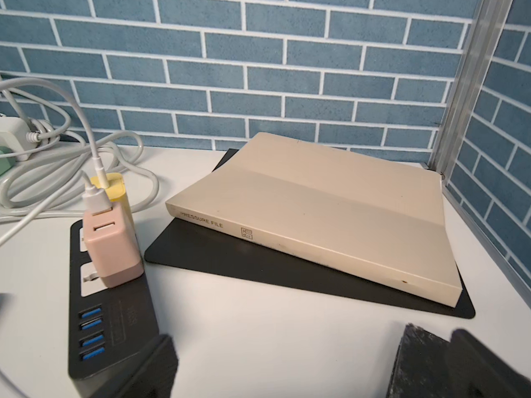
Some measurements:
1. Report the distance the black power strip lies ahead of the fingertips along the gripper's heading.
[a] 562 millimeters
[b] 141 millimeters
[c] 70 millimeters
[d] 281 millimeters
c
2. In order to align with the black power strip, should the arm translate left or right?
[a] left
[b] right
a
